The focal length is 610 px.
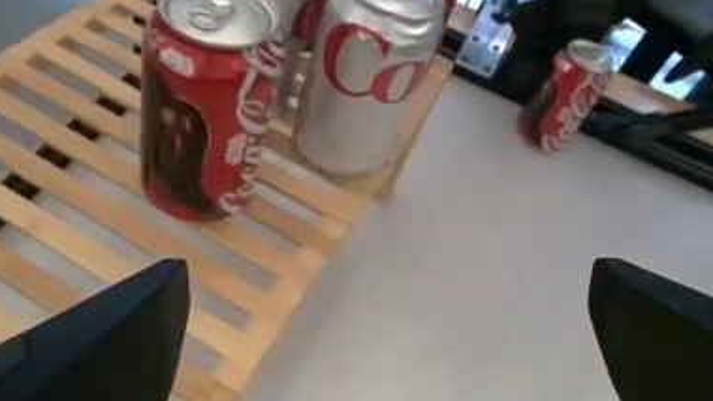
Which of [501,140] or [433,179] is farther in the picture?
[501,140]

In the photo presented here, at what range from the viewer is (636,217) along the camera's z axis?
2.285 ft

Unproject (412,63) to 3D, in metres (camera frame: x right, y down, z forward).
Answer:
(0.029, -0.072, 0.317)

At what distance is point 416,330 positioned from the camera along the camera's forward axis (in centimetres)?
53.2

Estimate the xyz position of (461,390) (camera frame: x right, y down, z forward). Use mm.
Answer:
(86, 155, 509)

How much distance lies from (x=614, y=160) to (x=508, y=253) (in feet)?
0.762

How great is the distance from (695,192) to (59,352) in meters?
0.813

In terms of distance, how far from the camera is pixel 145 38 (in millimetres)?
269

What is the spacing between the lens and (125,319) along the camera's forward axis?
79mm

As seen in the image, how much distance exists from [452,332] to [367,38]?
317mm

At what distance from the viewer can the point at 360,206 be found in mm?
376

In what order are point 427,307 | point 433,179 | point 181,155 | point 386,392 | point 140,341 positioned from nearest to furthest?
point 140,341
point 181,155
point 386,392
point 427,307
point 433,179

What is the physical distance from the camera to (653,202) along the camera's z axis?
2.365 feet

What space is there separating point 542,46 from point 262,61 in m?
0.546

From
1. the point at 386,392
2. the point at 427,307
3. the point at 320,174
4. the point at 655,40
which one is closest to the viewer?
the point at 320,174

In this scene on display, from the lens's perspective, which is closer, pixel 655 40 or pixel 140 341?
pixel 140 341

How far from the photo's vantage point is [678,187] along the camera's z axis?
75.0cm

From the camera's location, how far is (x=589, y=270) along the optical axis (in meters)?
0.629

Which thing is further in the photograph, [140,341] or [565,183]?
[565,183]

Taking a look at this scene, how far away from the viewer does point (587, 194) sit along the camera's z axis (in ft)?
2.291

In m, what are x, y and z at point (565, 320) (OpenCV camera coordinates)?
(0.193, 0.111, 0.580)

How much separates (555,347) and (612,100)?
38.3 centimetres

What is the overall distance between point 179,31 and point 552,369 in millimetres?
438
